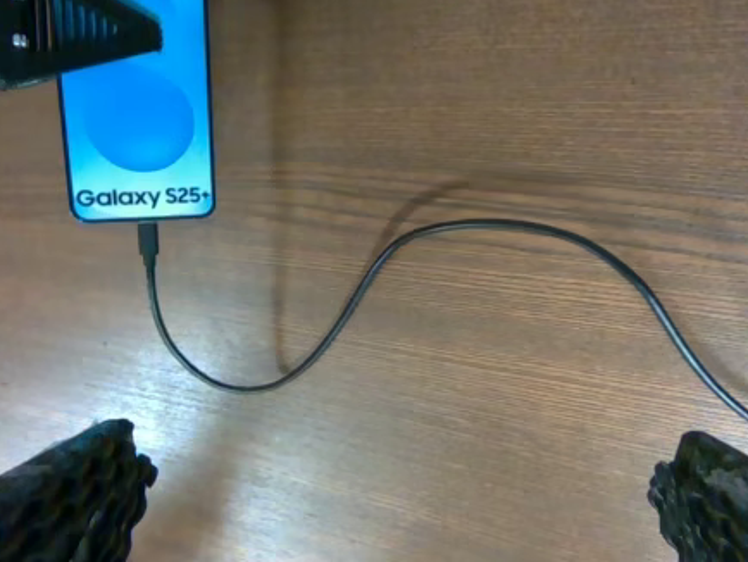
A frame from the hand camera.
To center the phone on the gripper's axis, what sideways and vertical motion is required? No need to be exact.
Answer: left by 15 centimetres / up by 2 centimetres
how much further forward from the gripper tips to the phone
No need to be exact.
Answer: 24 centimetres
